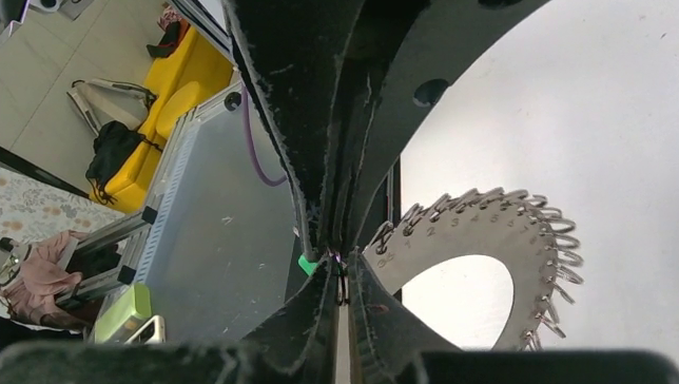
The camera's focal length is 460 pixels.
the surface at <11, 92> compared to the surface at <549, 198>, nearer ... the surface at <549, 198>
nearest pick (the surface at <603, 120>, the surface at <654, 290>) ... the surface at <654, 290>
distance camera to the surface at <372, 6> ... 8.2 cm
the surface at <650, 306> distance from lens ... 29.7 cm
